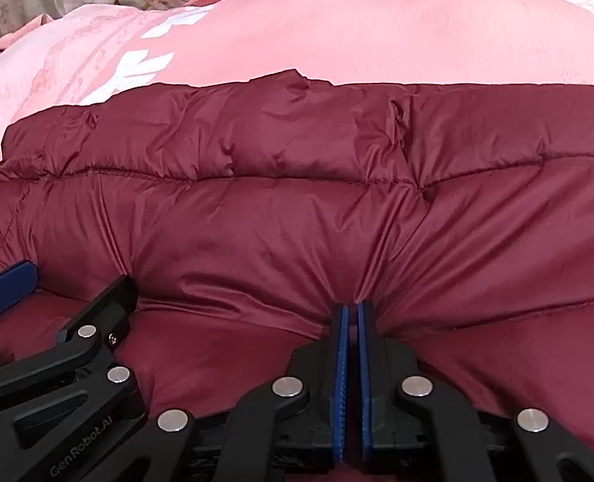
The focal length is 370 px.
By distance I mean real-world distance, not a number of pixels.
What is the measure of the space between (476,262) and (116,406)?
0.116 m

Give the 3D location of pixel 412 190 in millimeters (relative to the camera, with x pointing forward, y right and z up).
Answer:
(130, 41, 18)

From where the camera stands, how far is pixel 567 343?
8.5 cm

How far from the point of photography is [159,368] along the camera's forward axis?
0.383ft

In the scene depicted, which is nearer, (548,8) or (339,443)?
(339,443)

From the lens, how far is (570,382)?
0.253 feet

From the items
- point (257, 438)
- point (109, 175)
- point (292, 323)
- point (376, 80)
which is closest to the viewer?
point (257, 438)

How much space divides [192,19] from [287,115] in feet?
1.313

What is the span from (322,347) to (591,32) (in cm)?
40.6

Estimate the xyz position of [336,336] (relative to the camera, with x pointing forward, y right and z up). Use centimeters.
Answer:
(9.9, 1.0, -2.6)

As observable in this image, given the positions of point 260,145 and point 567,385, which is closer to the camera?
point 567,385

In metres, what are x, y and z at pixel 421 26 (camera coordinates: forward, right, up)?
(0.291, 0.111, 0.200)

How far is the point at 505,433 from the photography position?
0.204 feet

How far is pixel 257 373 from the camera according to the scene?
0.360ft

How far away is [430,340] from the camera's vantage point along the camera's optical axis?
0.353ft

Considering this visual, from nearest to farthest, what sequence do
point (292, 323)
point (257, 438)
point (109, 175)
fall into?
point (257, 438) < point (292, 323) < point (109, 175)

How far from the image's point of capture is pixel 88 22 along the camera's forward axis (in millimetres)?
455

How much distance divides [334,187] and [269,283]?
42mm

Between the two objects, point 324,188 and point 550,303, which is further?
point 324,188

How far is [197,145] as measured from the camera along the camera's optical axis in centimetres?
15.7

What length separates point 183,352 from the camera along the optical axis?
0.121 metres

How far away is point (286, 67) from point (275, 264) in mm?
237

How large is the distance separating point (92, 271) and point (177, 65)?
29.5cm
